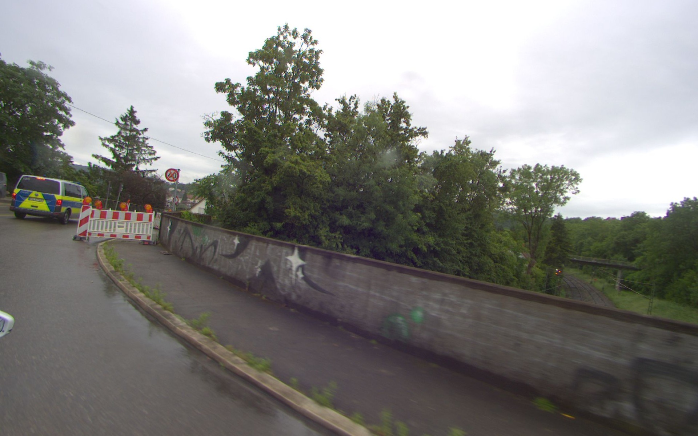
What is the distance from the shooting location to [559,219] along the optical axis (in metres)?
76.4

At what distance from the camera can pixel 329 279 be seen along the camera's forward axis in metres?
5.33

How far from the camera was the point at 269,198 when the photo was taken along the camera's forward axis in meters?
19.2

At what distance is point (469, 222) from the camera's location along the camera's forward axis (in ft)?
106

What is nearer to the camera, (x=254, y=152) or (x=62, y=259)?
(x=62, y=259)

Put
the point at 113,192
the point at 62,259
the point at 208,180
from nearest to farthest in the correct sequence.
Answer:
the point at 62,259 → the point at 208,180 → the point at 113,192

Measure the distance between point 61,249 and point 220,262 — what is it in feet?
18.3

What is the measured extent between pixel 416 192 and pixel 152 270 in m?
18.2

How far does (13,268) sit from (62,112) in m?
28.2

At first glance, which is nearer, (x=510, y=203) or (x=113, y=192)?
(x=113, y=192)

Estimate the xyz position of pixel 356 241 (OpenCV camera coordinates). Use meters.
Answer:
(0.35, 0.86, 23.19)

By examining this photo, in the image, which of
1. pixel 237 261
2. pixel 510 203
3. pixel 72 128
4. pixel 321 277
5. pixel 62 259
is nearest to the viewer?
pixel 321 277

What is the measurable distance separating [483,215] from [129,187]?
38.4 metres

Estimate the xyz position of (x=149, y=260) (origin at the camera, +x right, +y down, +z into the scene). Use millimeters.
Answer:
(-5100, 794, 9091)

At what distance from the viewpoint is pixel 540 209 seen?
5320cm

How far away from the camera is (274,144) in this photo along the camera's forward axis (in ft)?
65.2

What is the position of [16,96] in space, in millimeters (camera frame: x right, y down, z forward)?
(-22822, -8642, 24522)

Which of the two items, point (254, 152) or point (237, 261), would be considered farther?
point (254, 152)

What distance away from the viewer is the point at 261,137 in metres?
19.6

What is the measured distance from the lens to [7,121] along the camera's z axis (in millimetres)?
24260

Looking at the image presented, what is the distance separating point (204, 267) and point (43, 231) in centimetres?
958

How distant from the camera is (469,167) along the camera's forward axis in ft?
89.1

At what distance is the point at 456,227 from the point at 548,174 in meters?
30.0
